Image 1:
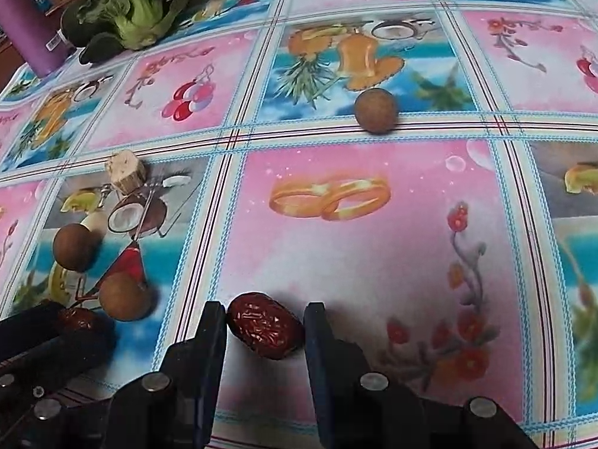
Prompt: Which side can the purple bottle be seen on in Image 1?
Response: left

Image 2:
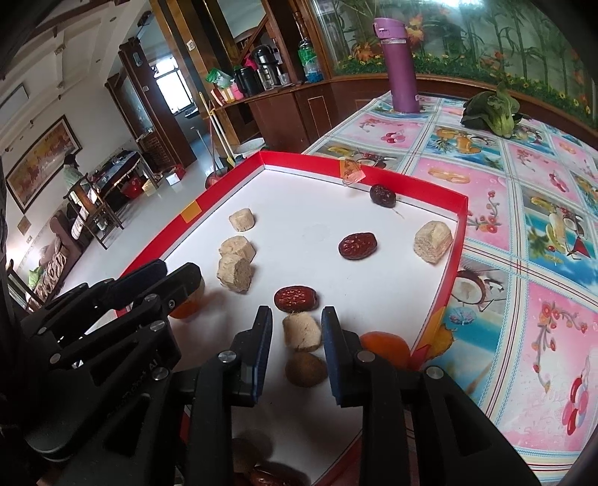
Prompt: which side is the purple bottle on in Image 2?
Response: right

